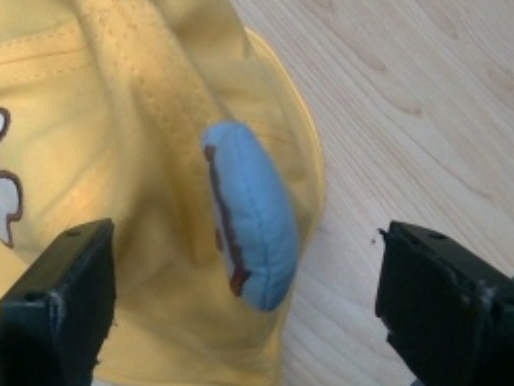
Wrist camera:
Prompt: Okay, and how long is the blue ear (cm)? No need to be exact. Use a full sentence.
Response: Physically, the blue ear is about 4 centimetres in length.

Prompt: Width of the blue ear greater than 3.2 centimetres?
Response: No

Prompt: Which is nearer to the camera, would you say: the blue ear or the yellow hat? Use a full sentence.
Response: For the blue ear versus the yellow hat, closer to the camera is the blue ear.

